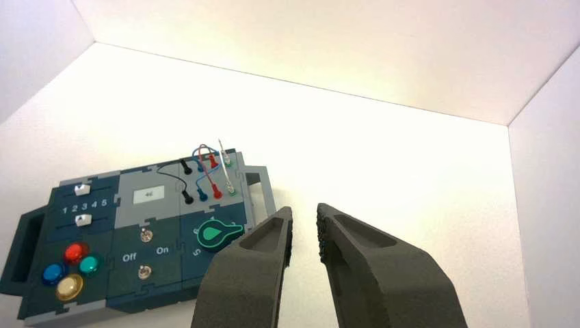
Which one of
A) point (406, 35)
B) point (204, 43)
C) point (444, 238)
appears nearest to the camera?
point (444, 238)

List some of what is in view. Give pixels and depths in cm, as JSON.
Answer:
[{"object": "green knob", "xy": [213, 234], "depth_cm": 41.1}]

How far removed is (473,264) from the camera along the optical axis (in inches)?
18.93

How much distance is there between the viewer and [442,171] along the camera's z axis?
58.3 cm

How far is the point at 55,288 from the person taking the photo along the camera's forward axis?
395mm

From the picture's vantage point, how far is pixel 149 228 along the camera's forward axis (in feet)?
1.448

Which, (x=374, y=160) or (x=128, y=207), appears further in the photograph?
(x=374, y=160)

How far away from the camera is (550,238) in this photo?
439mm

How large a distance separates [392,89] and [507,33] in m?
0.223

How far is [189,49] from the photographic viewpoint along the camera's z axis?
769 mm

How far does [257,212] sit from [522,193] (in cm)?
48.9

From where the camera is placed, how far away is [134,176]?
49.3 cm

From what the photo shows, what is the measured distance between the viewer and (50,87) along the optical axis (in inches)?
29.84

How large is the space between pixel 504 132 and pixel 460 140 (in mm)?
105

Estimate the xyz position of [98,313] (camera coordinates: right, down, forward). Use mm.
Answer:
(-263, 209, 404)

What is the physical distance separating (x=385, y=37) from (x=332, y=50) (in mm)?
114

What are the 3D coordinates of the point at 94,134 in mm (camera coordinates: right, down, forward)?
(-437, -71, 662)

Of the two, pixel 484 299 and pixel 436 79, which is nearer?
pixel 484 299
